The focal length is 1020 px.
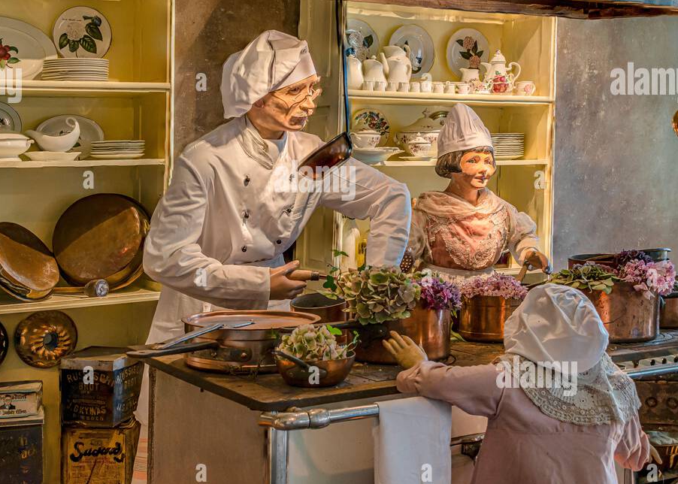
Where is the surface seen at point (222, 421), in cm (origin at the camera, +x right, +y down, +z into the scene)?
(-31, 47, 269)

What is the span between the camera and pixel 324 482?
267 centimetres

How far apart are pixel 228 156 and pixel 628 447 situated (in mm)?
1674

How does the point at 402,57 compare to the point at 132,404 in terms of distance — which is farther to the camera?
the point at 402,57

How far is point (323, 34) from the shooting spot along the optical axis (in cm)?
463

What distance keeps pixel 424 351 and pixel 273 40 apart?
1387 millimetres

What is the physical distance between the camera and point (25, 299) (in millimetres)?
4026

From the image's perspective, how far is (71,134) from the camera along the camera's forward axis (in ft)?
13.8

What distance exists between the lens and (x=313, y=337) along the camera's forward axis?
8.54ft

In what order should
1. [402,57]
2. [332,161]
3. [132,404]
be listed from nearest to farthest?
1. [332,161]
2. [132,404]
3. [402,57]

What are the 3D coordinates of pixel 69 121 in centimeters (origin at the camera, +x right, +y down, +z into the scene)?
(-116, -52, 434)

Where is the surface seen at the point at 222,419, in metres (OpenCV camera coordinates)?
(-0.31, 0.47, 2.69)

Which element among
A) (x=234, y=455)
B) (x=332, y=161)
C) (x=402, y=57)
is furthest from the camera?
(x=402, y=57)

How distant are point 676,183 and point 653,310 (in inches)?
132

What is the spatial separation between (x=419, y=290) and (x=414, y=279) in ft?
0.20

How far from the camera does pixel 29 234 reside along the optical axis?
168 inches

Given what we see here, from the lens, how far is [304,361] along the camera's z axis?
256 centimetres

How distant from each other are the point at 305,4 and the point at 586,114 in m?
1.97

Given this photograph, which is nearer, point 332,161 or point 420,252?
point 332,161

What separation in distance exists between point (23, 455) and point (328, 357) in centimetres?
199

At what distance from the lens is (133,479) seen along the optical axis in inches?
137

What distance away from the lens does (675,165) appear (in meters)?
6.33

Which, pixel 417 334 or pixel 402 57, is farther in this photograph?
pixel 402 57
